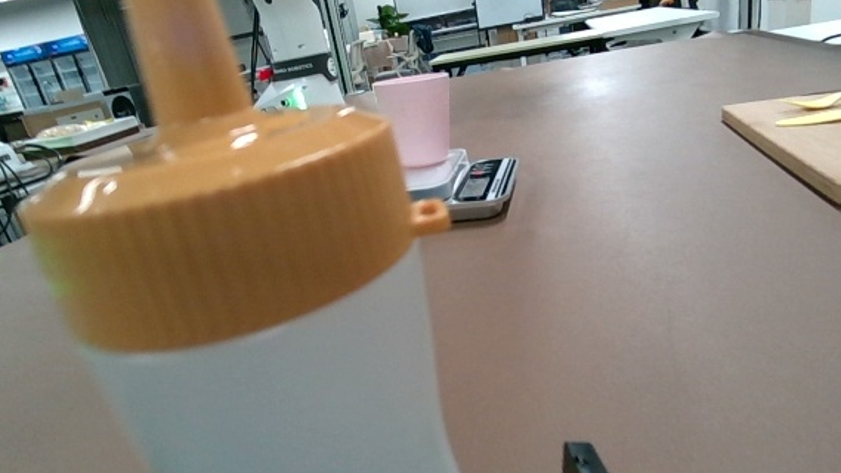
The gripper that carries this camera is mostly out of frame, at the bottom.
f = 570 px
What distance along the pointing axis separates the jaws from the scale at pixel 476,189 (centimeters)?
Looks like 36.6 centimeters.
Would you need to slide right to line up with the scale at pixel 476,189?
yep
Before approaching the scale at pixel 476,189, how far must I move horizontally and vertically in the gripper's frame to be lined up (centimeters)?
The in-plane displacement from the gripper axis to the scale at pixel 476,189 amounts to 4.8 centimeters right and 6.8 centimeters up.
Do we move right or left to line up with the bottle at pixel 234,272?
Left, as far as I can tell.
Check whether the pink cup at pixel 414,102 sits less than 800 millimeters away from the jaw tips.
yep
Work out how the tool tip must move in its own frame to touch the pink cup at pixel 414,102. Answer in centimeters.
Move 0.9 centimeters left, 14.8 centimeters up and 38.8 centimeters forward.
